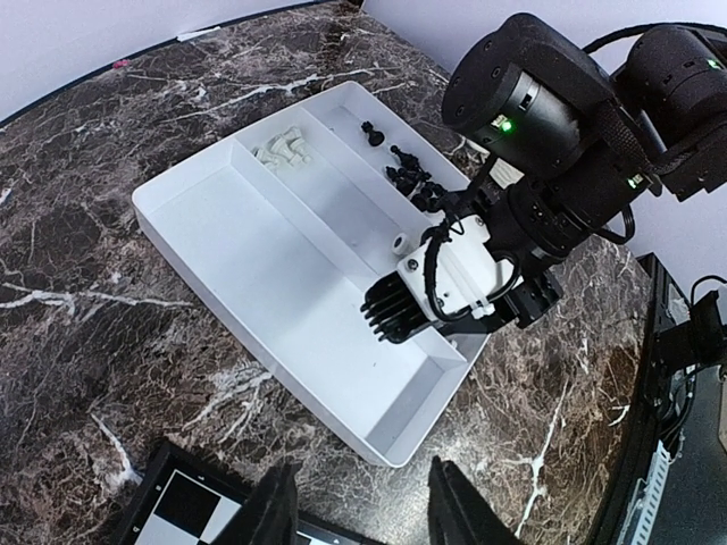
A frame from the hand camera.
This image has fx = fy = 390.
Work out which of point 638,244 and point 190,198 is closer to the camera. Should be point 190,198.
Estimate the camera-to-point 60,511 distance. Looks like 16.7 centimetres.
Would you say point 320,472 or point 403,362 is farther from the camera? Point 403,362 is deeper.
